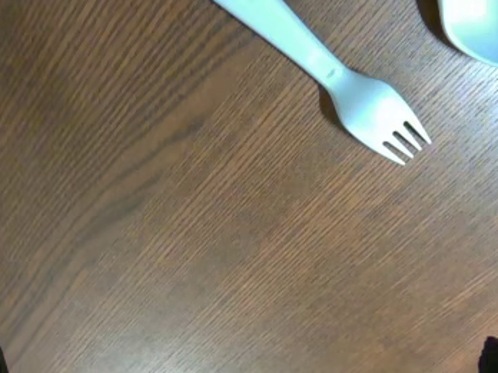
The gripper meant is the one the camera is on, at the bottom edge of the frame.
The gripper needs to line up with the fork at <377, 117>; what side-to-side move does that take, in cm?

Right 6.3 cm

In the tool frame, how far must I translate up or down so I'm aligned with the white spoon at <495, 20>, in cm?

Up 5.9 cm

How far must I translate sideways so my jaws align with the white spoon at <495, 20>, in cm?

Right 10.6 cm

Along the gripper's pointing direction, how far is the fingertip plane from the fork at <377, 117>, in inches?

5.0 in

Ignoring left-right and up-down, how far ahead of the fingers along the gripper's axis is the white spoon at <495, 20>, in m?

0.129 m

